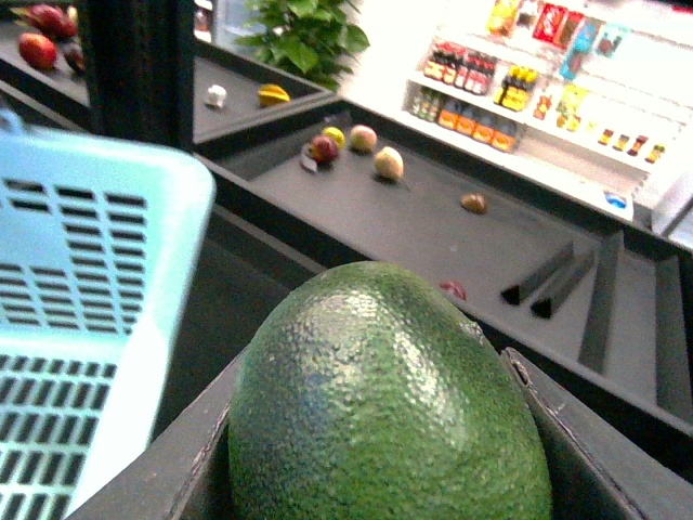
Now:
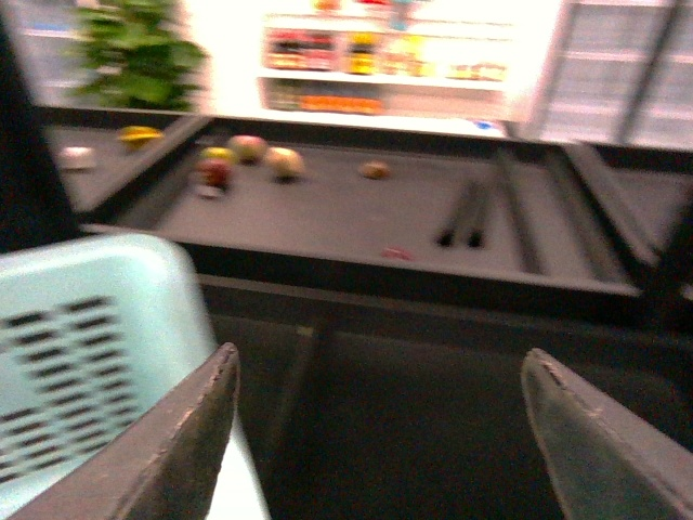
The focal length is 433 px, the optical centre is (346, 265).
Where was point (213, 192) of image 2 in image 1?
[313, 166]
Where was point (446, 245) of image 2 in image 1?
[511, 302]
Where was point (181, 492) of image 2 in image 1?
on the gripper
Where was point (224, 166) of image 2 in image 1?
[330, 145]
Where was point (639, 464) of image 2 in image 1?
on the gripper
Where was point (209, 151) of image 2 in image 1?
[329, 129]
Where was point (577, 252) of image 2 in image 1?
[651, 368]
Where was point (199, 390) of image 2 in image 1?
on the gripper
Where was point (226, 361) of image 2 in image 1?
on the gripper
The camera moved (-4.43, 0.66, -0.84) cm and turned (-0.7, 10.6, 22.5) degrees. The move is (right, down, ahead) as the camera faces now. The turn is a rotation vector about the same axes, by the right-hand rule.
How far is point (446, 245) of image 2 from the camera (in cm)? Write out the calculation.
In image 1: (511, 302)
Lens distortion: small
Without the rotation = (511, 302) rotated by (0.7, -10.6, -22.5) degrees = (427, 248)
Shift in x = 427 - 446 = -19 px
Pixels from centre = 427 - 346 = 81 px
Depth = (focal length * move right - pixels from centre * move ahead) / shift = (433 * (-4.43) - 81 * (-0.84)) / (-19) = (-1918.19 - (-68.04)) / (-19) = -1850.15 / (-19) = 97.4 cm
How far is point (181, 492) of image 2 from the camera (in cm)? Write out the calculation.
In image 1: it moves with the camera, so can't triangulate
Estimated depth: about 7.2 cm
